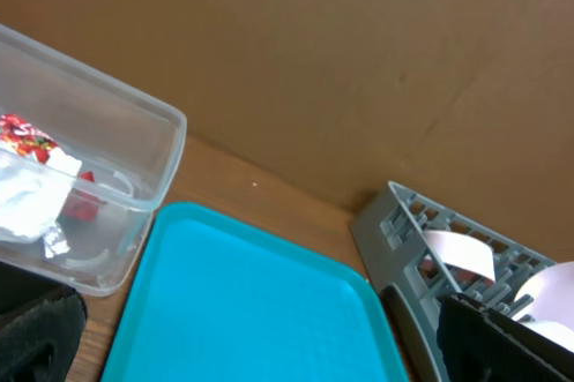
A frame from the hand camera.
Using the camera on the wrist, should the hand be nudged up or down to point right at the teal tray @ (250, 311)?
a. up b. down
b. down
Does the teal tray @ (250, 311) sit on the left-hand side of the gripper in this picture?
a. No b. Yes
b. Yes
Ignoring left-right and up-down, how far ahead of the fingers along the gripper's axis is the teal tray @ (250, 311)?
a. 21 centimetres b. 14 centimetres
a. 21 centimetres
